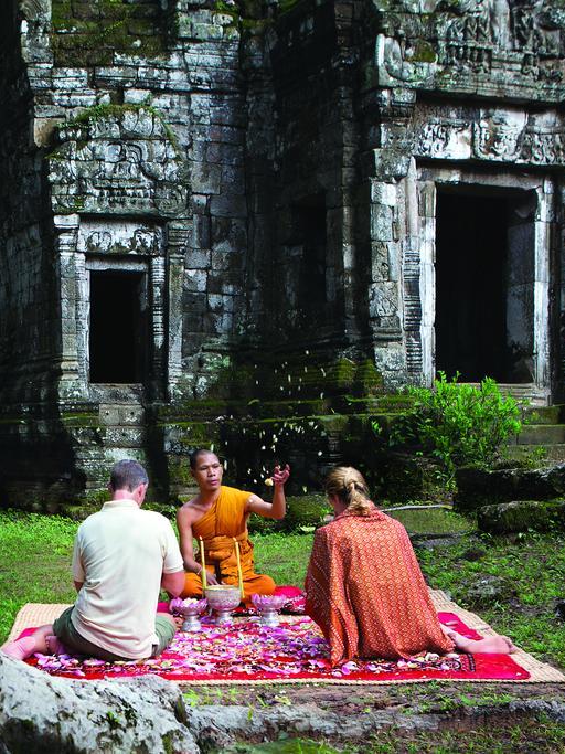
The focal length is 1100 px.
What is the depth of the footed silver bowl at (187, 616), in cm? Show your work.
Edge pixels: (169, 605), (207, 605)
Real span ≈ 21.5 cm
Span in pixels = 207 - 169 = 38 px
Depth = focal length × real span / span in pixels = 1100 × 21.5 / 38 = 622.4 cm
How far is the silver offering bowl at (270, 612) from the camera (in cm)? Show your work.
Edge pixels: (251, 599), (288, 599)
Real span ≈ 21.0 cm
Span in pixels = 288 - 251 = 37 px
Depth = focal length × real span / span in pixels = 1100 × 21.0 / 37 = 624.3 cm
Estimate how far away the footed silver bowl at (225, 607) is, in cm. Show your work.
Edge pixels: (222, 584), (222, 625)
Real span ≈ 23.7 cm
Span in pixels = 625 - 584 = 41 px
Depth = focal length × real span / span in pixels = 1100 × 23.7 / 41 = 635.9 cm
